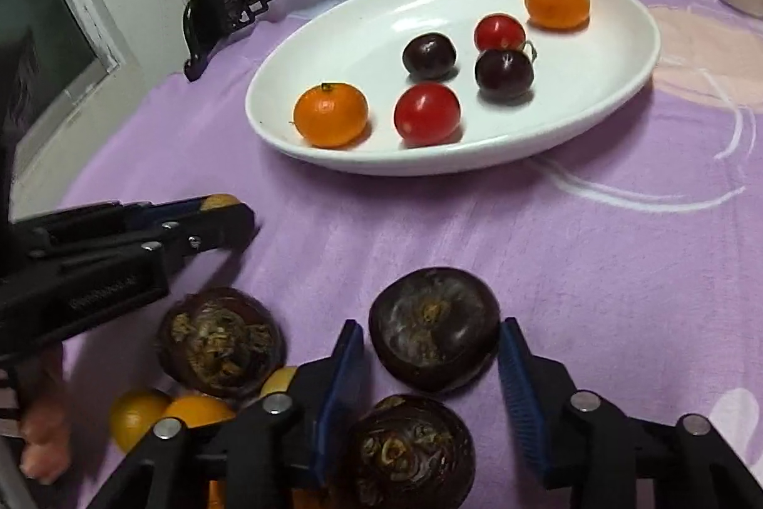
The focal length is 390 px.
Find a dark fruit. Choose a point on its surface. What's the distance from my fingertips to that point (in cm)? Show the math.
Where the fingertips would meet: at (436, 338), depth ≈ 12.9 cm
Dark fruit: at (434, 327), depth ≈ 11.4 cm
Forward = object depth - fingertip depth = 11.4 - 12.9 = -1.5 cm
Right of the fingertips ≈ -0.1 cm
Down from the fingertips ≈ -0.8 cm
Total distance = √(forward² + right² + down²) = √((-1.5)² + (-0.1)² + (-0.8)²) = 1.7 cm
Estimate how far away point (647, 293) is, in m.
0.123
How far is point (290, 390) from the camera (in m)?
0.086
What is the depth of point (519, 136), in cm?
13.1
